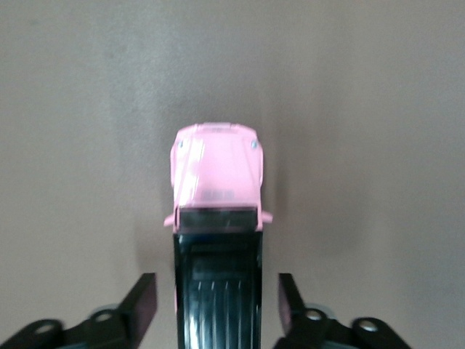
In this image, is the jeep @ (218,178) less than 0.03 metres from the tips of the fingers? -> Nope.
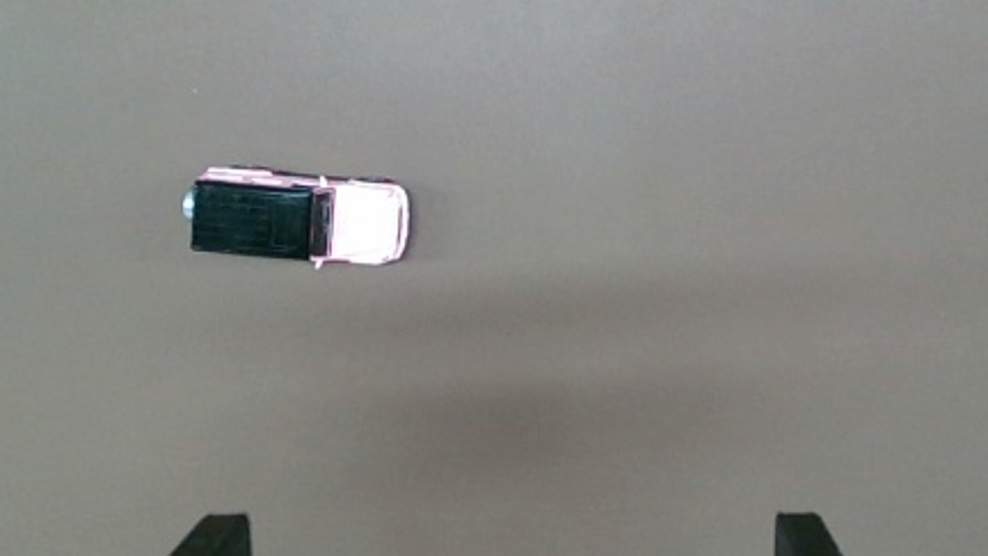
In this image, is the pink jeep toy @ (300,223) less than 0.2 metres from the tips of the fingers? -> Nope.
